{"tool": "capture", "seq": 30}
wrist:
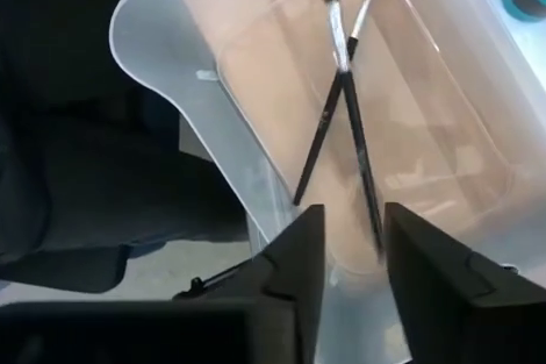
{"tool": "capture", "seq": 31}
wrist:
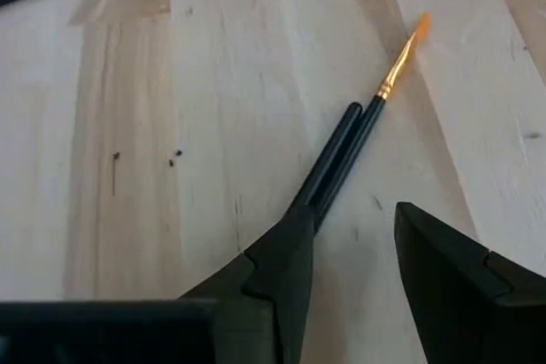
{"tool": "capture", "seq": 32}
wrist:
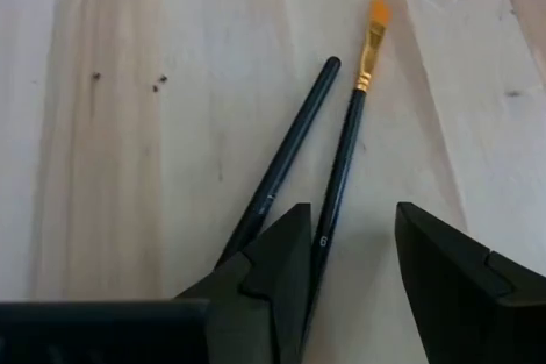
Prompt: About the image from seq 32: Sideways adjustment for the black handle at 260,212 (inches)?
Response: 1.1 to the left

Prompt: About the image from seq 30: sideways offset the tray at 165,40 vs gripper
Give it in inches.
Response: 3.5 to the left

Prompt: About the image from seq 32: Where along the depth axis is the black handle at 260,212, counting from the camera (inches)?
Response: 4.2

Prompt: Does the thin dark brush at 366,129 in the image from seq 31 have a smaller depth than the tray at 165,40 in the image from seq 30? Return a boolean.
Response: True

